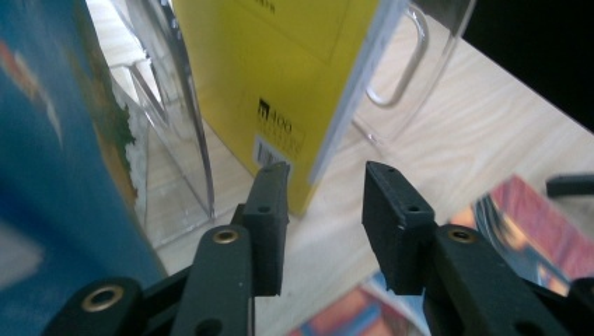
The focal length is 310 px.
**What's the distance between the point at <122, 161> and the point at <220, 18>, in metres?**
0.105 m

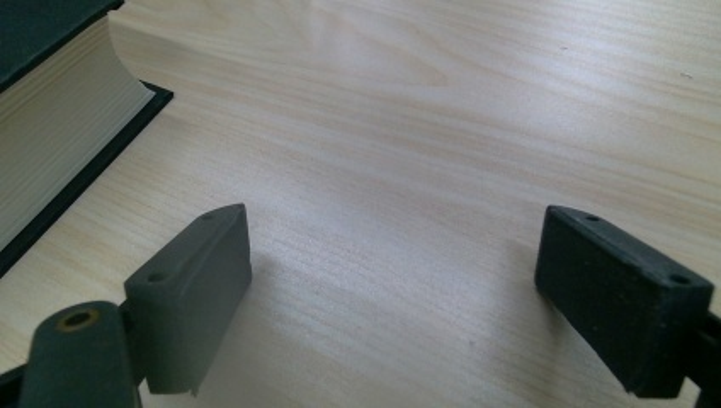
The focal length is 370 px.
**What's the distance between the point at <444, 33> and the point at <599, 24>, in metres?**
0.066 m

